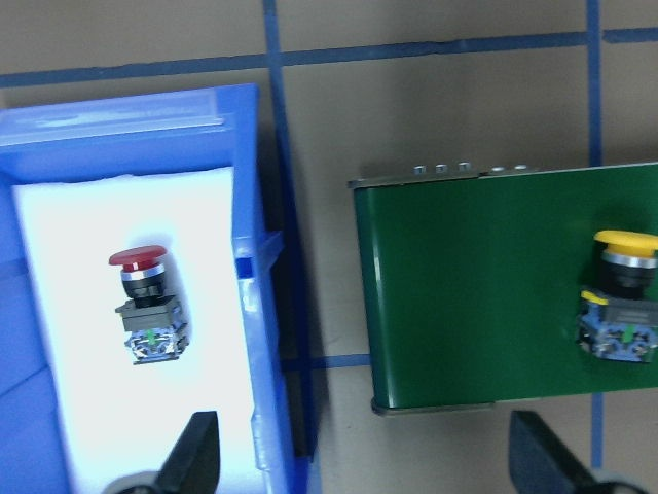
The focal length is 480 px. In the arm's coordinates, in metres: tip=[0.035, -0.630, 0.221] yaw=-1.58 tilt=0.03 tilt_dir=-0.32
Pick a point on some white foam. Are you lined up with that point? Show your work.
White foam: pixel (124, 412)
Going straight down, the gripper lands at: (347, 297)
Gap right in the picture ≈ -0.171 m
Gap up in the picture ≈ -0.080 m
Picture right, in the arm's axes = (cos(yaw), sin(yaw)) = (cos(-1.58), sin(-1.58)) = (-0.009, -1.000)
Picture up, in the arm's axes = (-sin(yaw), cos(yaw)) = (1.000, -0.009)
Move = gap right × picture right + gap up × picture up = -0.171 × (-0.009, -1.000) + (-0.080) × (1.000, -0.009) = (-0.078, 0.172) m
Target = tip + move = (0.035, -0.630) + (-0.078, 0.172) = (-0.043, -0.458) m
Length of the move = √((-0.078)² + 0.172²) = 0.189 m
Lined up (within 0.02 m)? 0.189 ≥ 0.02, so no
